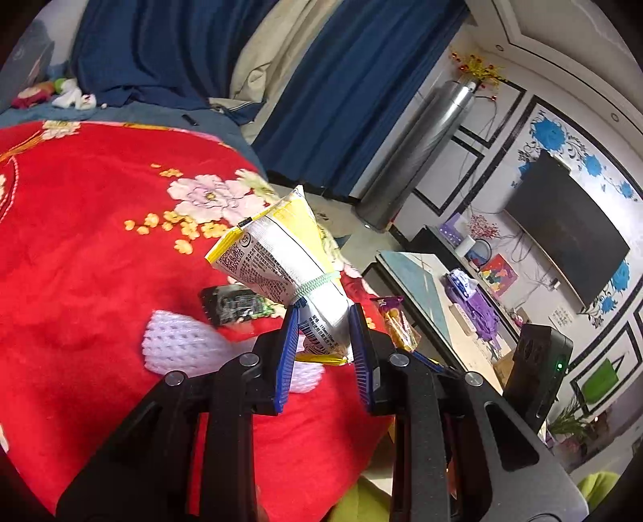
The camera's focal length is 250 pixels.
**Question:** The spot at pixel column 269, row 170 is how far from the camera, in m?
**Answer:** The spot at pixel column 269, row 170 sits 1.9 metres from the camera.

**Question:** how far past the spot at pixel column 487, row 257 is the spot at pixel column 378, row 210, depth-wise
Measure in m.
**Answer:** The depth gap between the spot at pixel column 487, row 257 and the farther spot at pixel column 378, row 210 is 0.5 metres.

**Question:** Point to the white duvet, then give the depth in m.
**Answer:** This photo doesn't show any white duvet.

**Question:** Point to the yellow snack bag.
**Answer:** column 281, row 257

